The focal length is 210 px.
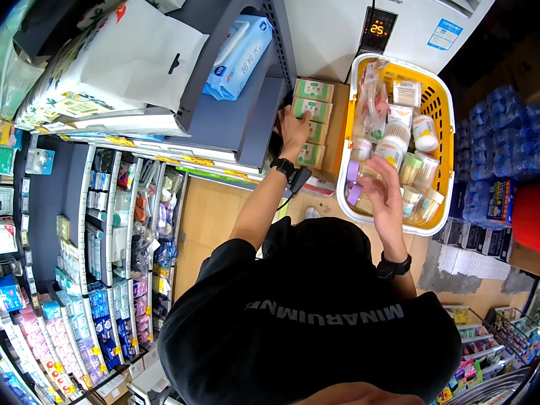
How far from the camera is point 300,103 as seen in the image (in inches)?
22.54

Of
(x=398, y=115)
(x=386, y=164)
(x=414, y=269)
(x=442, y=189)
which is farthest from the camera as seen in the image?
(x=414, y=269)

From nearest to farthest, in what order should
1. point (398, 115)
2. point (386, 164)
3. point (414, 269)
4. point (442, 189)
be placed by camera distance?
point (386, 164)
point (442, 189)
point (398, 115)
point (414, 269)

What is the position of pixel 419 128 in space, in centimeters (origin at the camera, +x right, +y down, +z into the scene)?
(39.6, -19.4, 42.2)

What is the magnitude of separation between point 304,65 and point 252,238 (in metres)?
0.547

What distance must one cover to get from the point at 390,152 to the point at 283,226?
392 millimetres

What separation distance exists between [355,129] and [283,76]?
9.97 inches

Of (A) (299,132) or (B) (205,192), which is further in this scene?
(B) (205,192)

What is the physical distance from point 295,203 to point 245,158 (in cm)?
111.9

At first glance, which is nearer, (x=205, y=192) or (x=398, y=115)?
(x=398, y=115)

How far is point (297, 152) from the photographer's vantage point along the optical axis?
1.658ft

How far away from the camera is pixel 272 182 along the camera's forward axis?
46.9cm

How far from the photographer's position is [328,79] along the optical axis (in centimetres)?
59.0

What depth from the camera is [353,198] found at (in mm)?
431

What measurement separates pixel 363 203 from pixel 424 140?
26.3 cm

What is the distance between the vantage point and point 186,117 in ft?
0.615

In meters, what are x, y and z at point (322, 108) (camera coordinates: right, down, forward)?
(0.158, -0.279, 0.565)

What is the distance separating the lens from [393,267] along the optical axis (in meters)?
0.336

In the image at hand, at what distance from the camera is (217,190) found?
1.745 m

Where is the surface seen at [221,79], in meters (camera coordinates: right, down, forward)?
(-0.075, -0.191, 0.279)

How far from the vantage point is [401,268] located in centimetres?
33.7

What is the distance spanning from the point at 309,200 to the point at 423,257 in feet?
3.890
